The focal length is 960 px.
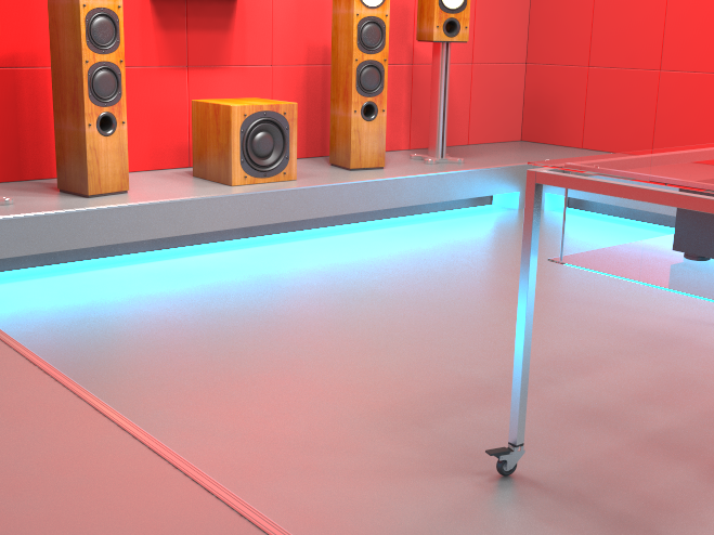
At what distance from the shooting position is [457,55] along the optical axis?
5.87 m

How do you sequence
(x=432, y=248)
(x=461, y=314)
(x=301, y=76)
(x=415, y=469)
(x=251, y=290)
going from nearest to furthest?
(x=415, y=469) → (x=461, y=314) → (x=251, y=290) → (x=432, y=248) → (x=301, y=76)

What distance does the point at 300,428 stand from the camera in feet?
7.66

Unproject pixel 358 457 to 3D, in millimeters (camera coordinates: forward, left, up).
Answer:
(2184, -2, -433)

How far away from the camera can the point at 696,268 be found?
6.56ft

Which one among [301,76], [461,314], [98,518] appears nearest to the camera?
[98,518]

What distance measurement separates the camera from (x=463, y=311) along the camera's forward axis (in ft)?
11.0

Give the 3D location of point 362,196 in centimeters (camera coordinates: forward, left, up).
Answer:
(457, -3, 34)

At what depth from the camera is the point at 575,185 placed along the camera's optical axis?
73.8 inches

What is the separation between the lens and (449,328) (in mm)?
3151

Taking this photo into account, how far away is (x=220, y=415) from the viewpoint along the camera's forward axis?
7.88ft

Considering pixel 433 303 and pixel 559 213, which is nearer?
pixel 433 303

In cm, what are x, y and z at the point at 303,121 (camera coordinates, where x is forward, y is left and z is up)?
(524, 29, 79)

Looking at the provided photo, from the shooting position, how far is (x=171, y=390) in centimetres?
255

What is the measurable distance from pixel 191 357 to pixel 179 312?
47 centimetres

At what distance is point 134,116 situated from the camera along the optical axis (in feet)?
15.1

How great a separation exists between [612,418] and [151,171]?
291 centimetres

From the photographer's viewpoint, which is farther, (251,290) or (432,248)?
(432,248)

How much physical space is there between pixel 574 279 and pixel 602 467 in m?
1.73

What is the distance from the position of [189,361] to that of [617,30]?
3.93 metres

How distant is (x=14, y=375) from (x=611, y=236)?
3.35m

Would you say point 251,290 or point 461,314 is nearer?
point 461,314

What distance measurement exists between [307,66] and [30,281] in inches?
85.1
